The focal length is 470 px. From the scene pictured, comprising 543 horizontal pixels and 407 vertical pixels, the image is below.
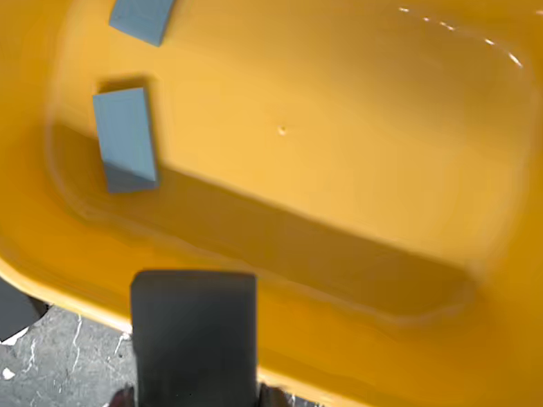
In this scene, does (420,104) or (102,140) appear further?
(420,104)

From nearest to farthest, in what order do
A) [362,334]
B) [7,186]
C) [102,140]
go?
[7,186] < [102,140] < [362,334]

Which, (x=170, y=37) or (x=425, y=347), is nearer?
(x=170, y=37)

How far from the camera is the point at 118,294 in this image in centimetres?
17.2

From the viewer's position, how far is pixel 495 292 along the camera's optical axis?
0.235 meters

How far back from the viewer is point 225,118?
215mm

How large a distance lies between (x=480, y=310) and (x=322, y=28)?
140mm

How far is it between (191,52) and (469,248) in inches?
6.16

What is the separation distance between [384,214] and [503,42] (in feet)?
0.291

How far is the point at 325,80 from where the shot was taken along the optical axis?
21.7cm

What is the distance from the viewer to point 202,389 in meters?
0.088

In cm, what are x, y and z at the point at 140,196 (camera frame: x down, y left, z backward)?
(-0.3, 6.3, -21.7)

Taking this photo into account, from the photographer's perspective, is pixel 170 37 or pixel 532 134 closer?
pixel 170 37

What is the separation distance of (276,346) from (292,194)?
0.067 metres

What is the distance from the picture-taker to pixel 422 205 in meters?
0.233

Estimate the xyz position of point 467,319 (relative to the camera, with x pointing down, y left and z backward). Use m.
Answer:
(0.047, -0.087, -0.235)

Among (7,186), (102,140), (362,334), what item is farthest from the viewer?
(362,334)

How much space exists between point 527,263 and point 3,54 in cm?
23.2

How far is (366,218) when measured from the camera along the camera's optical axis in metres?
0.232

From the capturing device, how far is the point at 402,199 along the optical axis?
23.2 cm

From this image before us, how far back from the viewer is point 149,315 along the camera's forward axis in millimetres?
86

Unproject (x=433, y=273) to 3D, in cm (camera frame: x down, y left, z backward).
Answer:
(2.9, -7.4, -23.9)

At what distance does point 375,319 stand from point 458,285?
4.2cm
